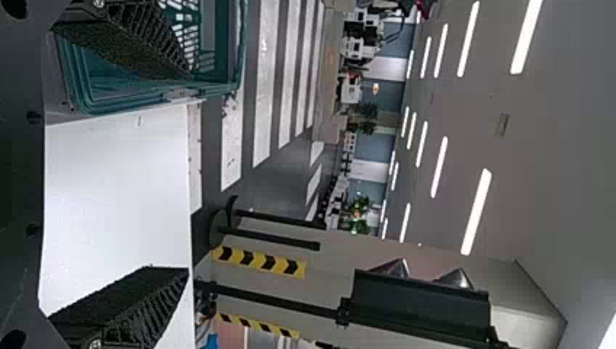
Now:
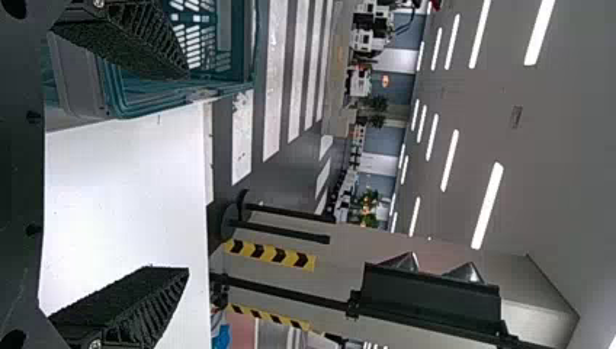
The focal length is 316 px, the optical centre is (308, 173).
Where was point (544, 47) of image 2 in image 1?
[529, 56]
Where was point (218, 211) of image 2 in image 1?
[206, 217]
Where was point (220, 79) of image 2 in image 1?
[204, 79]
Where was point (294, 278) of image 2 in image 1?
[283, 285]
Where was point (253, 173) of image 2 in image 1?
[243, 179]
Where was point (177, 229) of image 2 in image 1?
[159, 235]
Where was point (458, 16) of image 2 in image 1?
[446, 26]
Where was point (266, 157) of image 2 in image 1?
[256, 163]
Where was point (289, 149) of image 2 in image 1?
[280, 154]
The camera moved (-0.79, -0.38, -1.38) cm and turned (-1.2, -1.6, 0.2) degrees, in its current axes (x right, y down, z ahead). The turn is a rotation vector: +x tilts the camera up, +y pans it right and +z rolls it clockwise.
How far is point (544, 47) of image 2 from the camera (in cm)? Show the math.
In image 1: (529, 56)
Lens distortion: small
Without the rotation = (529, 56) rotated by (1.2, 1.6, -0.2) degrees = (544, 45)
Disparity in y = 45 − 47 = -2 px, too small to triangulate
Depth by eye ≈ 324.0 cm
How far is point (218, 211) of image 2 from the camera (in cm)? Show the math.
In image 1: (206, 217)
Lens distortion: small
Without the rotation = (206, 217) rotated by (1.2, 1.6, -0.2) degrees = (216, 210)
Disparity in x = 216 − 218 = -2 px, too small to triangulate
Depth by eye ≈ 253.1 cm
